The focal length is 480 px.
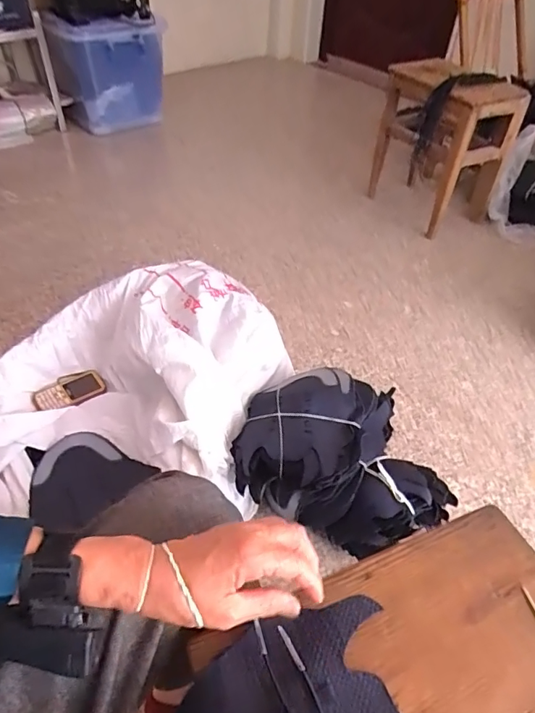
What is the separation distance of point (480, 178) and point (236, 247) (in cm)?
84.3

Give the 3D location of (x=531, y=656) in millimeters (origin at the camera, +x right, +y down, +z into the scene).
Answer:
(222, 254, 385)

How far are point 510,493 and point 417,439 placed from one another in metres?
0.21

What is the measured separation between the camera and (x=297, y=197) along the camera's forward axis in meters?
1.40

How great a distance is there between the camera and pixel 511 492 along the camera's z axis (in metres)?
0.98

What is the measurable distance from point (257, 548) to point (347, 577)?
142 millimetres

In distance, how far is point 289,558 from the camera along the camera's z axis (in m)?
0.34

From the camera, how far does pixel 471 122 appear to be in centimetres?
140.3

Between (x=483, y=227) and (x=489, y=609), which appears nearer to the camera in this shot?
(x=489, y=609)

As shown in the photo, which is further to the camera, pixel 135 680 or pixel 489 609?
pixel 489 609

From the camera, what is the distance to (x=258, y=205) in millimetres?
1456

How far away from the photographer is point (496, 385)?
1.19 metres

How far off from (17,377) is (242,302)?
0.43 metres

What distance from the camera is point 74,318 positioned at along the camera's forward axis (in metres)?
0.94

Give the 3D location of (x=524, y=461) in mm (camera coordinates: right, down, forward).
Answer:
(558, 230, 1031)

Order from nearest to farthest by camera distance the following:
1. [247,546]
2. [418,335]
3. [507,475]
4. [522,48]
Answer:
1. [247,546]
2. [507,475]
3. [418,335]
4. [522,48]

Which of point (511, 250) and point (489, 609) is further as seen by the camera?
point (511, 250)

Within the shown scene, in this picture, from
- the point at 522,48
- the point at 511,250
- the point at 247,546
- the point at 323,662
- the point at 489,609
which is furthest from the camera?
the point at 522,48

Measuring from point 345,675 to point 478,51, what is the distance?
202.7 centimetres

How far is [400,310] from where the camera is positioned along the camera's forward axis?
133.1cm

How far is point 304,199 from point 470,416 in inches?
29.46

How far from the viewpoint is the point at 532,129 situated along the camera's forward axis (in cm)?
159.6

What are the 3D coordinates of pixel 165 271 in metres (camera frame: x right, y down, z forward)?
(-0.200, -0.162, 0.969)
